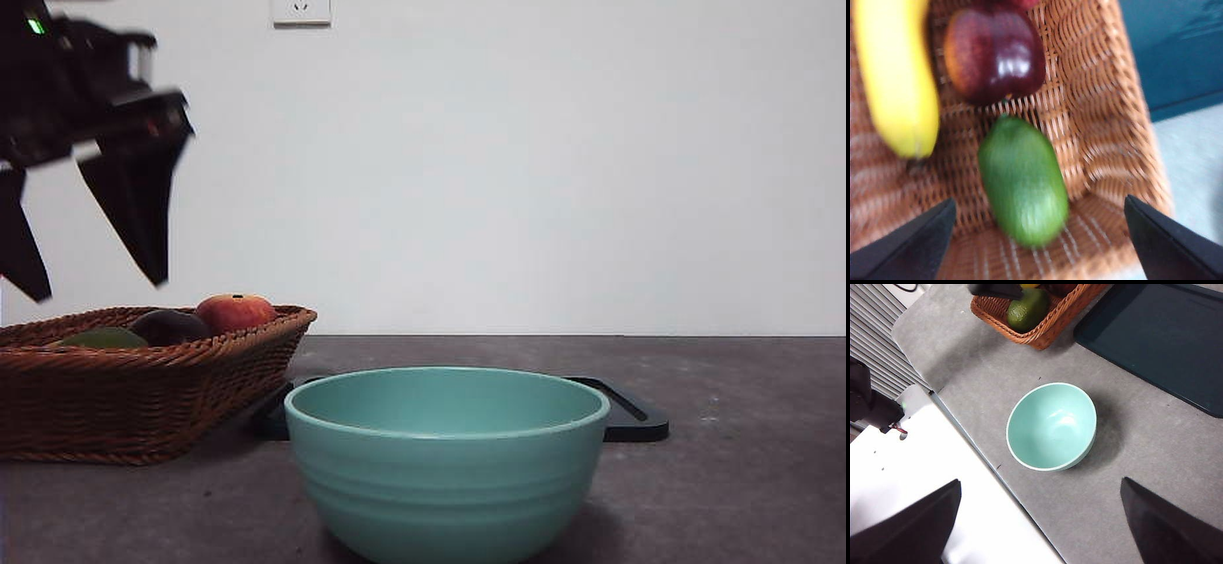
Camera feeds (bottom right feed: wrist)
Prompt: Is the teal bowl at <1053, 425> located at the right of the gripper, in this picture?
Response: yes

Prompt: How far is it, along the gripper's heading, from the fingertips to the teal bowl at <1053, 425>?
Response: About 248 mm.

